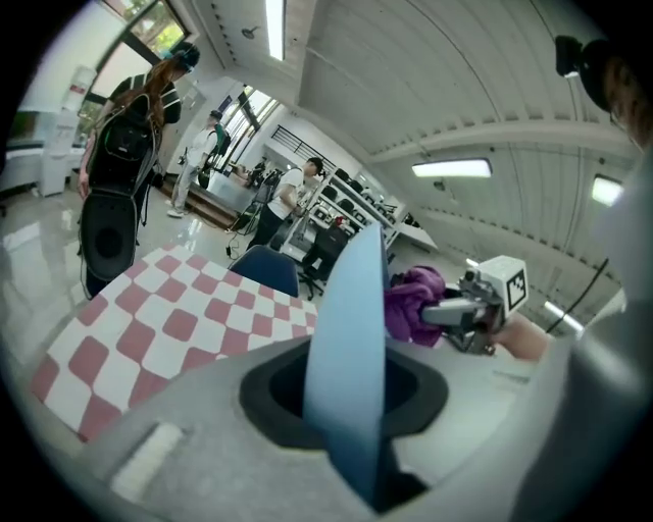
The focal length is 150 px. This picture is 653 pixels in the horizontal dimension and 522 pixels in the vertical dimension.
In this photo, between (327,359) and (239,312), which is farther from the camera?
(239,312)

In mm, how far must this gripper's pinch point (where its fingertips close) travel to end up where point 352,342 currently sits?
36

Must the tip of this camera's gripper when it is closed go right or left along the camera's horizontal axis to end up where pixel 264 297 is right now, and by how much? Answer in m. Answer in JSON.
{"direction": "left", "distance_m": 0.272}

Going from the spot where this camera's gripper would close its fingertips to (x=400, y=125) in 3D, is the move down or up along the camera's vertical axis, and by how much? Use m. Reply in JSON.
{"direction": "up", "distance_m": 2.037}

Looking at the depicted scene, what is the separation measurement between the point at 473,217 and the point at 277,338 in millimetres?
3483

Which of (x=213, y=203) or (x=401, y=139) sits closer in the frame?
(x=401, y=139)

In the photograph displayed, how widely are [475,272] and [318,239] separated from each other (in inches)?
75.61

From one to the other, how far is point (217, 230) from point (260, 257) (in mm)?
2072

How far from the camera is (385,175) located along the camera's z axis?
10.811ft

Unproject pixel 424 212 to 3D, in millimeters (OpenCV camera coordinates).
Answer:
(2257, -1160, 3438)

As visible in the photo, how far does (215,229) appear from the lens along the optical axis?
7.008 ft

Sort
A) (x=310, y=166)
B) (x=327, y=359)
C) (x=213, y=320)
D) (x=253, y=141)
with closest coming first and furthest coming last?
1. (x=327, y=359)
2. (x=213, y=320)
3. (x=310, y=166)
4. (x=253, y=141)

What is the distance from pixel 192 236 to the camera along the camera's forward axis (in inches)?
64.06

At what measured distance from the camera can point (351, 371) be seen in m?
0.067

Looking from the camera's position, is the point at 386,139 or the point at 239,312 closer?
the point at 239,312

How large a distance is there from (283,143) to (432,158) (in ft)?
16.600

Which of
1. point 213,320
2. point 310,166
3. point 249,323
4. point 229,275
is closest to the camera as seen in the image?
point 213,320

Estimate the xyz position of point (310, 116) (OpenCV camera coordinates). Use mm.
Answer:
(-484, -2937, 2485)

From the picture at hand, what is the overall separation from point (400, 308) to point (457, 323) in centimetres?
8.5

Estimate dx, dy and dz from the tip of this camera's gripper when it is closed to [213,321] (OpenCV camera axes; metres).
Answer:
(-0.326, 0.112, 0.220)

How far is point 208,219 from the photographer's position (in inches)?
85.53

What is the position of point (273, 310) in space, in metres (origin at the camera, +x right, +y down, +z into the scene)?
(-0.217, 0.186, 0.520)

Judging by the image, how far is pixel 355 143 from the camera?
2879mm

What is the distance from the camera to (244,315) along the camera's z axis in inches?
16.47

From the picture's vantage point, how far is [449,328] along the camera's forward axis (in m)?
0.196

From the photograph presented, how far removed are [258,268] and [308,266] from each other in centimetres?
137.6

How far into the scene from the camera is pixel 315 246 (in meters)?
2.103
